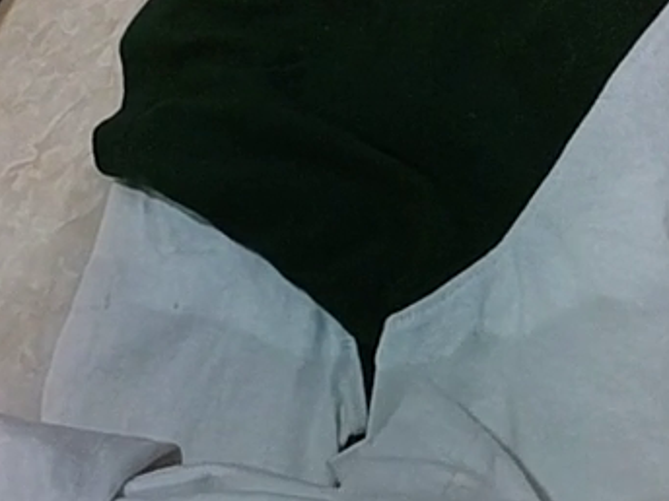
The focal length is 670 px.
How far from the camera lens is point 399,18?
0.249 m

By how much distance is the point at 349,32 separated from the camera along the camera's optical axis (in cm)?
26.3

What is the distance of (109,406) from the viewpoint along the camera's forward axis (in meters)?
0.256

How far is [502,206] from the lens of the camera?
19.9 cm

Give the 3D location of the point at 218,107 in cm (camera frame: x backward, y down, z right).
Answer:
(-25.5, -5.6, -4.6)

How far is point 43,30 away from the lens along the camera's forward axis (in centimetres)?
38.5

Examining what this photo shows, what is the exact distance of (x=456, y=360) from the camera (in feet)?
0.619

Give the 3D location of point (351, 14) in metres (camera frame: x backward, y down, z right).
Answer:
(-0.265, -0.098, 0.005)

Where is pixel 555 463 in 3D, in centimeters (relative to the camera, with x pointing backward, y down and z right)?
(-16.2, 5.6, 5.7)

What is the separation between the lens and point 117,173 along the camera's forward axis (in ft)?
0.911

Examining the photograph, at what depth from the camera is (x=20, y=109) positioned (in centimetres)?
36.1

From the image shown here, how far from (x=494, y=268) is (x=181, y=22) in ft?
0.621

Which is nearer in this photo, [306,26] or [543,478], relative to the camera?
[543,478]

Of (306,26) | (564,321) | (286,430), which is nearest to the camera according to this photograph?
(564,321)

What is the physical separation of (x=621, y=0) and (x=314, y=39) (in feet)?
0.428

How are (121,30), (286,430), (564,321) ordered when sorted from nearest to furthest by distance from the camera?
(564,321)
(286,430)
(121,30)

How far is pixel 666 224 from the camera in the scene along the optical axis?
0.165 metres

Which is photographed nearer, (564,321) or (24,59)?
(564,321)

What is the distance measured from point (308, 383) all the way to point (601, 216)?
0.368ft

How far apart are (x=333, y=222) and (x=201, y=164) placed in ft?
0.206

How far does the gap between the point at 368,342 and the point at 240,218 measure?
0.226ft

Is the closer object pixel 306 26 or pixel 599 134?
pixel 599 134

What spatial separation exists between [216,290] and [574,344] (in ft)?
0.447
